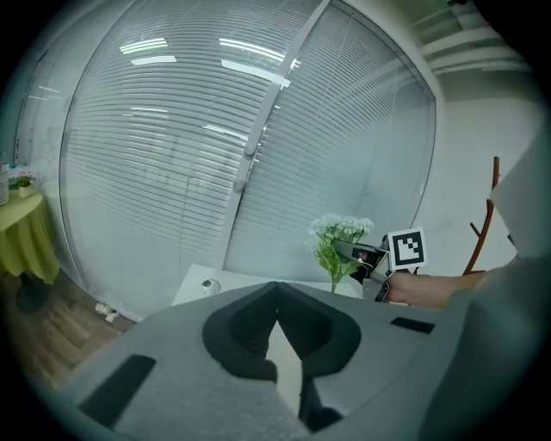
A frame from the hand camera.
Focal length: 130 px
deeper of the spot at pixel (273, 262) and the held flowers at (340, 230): spot at pixel (273, 262)
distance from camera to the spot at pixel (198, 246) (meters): 0.43
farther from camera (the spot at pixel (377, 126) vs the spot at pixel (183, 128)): spot at pixel (377, 126)
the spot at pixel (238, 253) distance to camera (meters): 0.48
